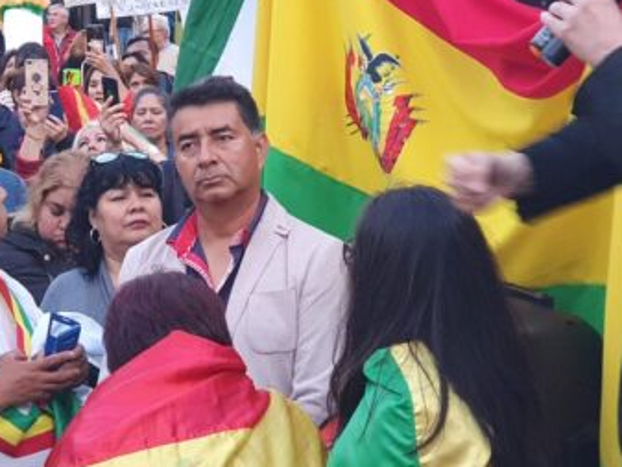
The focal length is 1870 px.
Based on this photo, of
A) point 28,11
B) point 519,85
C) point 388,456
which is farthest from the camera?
point 28,11

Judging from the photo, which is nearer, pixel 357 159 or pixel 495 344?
pixel 495 344

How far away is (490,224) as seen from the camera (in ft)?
14.6

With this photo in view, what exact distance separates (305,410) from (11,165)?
5874mm

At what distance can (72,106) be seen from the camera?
10637mm

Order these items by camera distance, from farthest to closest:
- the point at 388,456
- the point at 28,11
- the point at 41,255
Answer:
the point at 28,11, the point at 41,255, the point at 388,456

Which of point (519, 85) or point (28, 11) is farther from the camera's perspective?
point (28, 11)

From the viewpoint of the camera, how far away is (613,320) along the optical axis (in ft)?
12.8

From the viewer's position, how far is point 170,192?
22.9 ft

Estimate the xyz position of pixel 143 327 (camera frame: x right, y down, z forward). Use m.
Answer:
(-0.36, 0.20, 4.05)

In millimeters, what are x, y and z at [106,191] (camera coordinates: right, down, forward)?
(-643, -133, 5849)

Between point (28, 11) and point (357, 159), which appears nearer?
point (357, 159)

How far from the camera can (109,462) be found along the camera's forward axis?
3743 mm

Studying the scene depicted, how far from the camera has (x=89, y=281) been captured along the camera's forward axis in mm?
5663

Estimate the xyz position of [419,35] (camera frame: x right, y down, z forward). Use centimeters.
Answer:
(27, -48, 459)

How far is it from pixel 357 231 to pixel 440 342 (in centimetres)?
30

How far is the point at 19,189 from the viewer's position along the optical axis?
7.98 m

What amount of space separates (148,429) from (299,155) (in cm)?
133

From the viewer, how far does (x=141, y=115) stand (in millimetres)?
9022

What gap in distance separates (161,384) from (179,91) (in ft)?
5.32

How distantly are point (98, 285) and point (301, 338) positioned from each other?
4.32 ft

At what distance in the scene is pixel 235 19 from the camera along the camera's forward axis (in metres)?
6.41

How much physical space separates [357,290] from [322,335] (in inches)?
27.8
